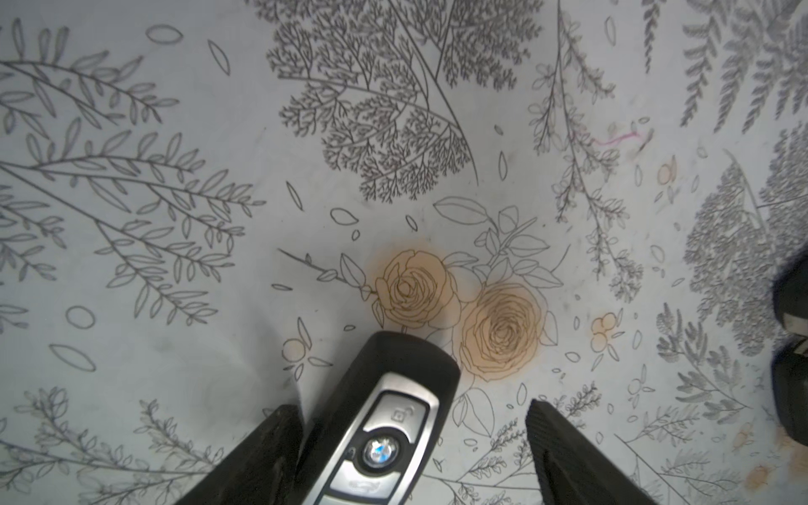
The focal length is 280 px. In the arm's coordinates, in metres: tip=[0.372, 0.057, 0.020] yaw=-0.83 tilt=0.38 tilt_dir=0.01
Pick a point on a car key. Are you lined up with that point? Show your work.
Car key: at (384, 437)
Going straight down, the gripper lands at: (409, 415)
Gap right in the picture ≈ -0.010 m
Gap up in the picture ≈ 0.002 m
Picture right, in the arm's axes = (cos(yaw), sin(yaw)) = (cos(-0.83), sin(-0.83)) = (0.675, -0.738)
Picture up, in the arm's axes = (-sin(yaw), cos(yaw)) = (0.738, 0.675)
Move = gap right * picture right + gap up * picture up = -0.010 * (0.675, -0.738) + 0.002 * (0.738, 0.675) = (-0.005, 0.009) m
New position = tip + move = (0.372, 0.057) + (-0.005, 0.009) = (0.367, 0.066) m
Length of the move = sqrt((-0.005)^2 + 0.009^2) = 0.010 m
Lined up (within 0.02 m)? 0.010 < 0.02, so yes
